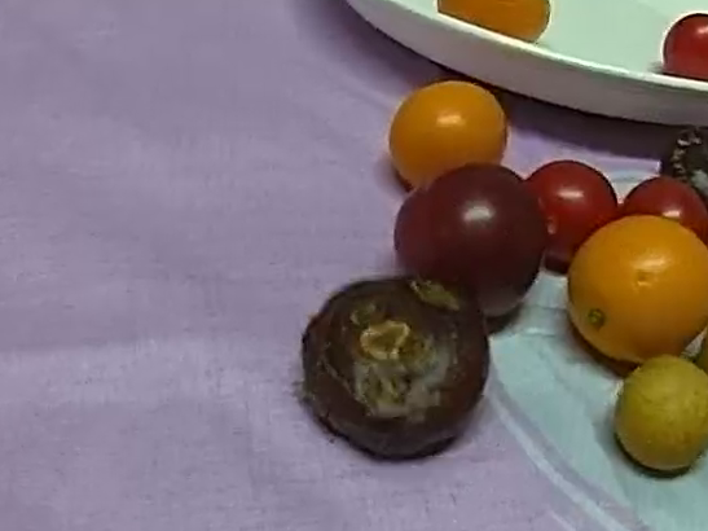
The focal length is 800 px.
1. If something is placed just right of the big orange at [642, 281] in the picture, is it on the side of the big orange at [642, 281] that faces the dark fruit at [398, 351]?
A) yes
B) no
B
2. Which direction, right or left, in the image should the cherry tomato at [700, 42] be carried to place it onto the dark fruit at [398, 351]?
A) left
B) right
A
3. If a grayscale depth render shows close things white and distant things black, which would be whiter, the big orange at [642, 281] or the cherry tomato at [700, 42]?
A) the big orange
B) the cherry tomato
A
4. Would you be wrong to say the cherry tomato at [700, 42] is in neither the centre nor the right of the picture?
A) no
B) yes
B
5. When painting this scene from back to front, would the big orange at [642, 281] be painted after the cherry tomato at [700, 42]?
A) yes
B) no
A
